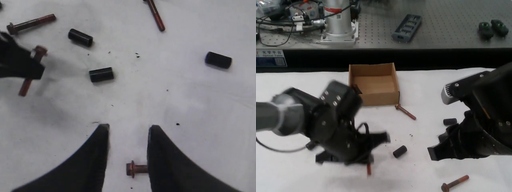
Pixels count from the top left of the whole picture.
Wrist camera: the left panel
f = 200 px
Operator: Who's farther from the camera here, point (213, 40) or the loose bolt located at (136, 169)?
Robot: Point (213, 40), I'd say.
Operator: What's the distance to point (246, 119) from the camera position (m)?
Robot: Estimated at 0.281 metres.
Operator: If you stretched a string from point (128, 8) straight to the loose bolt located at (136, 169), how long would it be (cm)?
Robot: That's roughly 25.2 centimetres.
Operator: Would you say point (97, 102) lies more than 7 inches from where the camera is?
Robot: Yes.
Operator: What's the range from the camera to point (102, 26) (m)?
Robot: It's 0.322 metres away.
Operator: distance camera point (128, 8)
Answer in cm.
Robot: It's about 33.3 centimetres away.
